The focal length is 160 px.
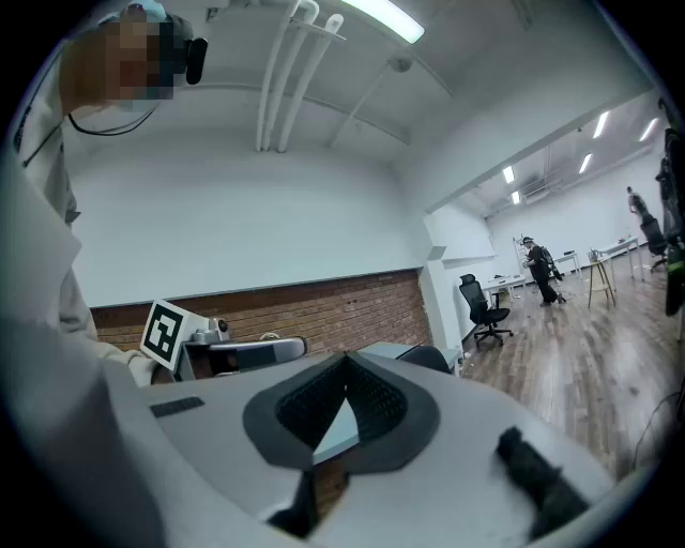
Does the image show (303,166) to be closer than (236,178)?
No

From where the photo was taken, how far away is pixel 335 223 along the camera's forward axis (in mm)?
1465

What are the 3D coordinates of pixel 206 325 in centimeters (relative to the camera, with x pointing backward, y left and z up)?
(-16.6, 18.1, -6.8)

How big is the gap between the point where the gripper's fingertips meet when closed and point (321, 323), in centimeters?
126.9

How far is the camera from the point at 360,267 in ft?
4.834

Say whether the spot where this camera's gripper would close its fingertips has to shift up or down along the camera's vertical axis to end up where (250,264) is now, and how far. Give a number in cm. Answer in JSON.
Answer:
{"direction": "up", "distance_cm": 11.1}

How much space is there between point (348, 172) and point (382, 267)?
1204 mm

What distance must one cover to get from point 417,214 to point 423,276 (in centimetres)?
82.5

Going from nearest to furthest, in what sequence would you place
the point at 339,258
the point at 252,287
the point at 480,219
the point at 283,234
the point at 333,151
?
the point at 252,287 → the point at 283,234 → the point at 339,258 → the point at 333,151 → the point at 480,219

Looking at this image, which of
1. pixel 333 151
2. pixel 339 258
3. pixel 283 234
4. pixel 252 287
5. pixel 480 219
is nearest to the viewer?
pixel 252 287

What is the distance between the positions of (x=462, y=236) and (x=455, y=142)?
7.460 feet

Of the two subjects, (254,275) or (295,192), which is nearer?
(254,275)

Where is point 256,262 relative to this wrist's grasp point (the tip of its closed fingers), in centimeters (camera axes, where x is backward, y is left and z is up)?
(-94.1, 62.0, 12.7)

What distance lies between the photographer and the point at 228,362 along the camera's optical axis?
0.469 ft

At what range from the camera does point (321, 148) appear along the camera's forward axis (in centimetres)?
166.8

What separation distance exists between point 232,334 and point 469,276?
11.193ft

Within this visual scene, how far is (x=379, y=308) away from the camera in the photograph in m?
1.635

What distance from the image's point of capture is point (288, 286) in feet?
4.093

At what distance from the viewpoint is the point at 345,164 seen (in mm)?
1779

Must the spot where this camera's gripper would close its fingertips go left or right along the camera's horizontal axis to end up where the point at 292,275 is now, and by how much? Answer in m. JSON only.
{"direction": "left", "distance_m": 0.383}

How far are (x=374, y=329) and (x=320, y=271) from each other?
31.15 inches

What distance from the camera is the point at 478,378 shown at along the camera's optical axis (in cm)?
131.1

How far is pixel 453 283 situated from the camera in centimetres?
257.3

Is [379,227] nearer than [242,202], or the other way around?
[242,202]

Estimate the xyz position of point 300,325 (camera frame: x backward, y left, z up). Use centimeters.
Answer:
(-121.6, 35.9, -41.5)

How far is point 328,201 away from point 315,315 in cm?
106.1

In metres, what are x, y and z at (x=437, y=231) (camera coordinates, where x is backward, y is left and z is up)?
(-2.003, -1.245, 0.568)
